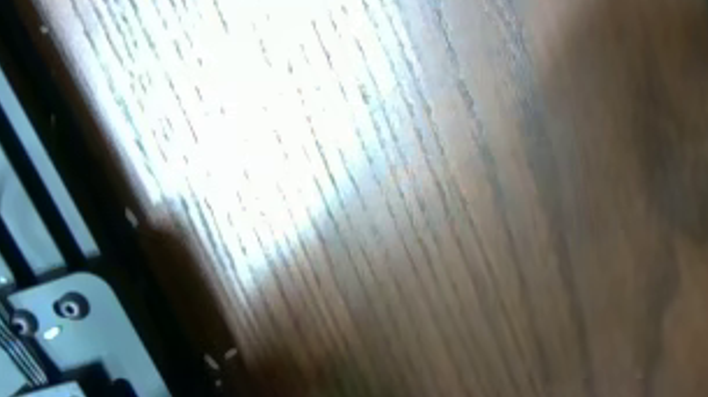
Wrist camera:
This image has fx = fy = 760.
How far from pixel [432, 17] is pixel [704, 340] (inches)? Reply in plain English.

Around 5.1 inches, point to point.

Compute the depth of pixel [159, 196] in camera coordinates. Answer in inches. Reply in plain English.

About 9.9 inches from the camera.

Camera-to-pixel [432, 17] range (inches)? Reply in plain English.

Roughly 8.3 inches.

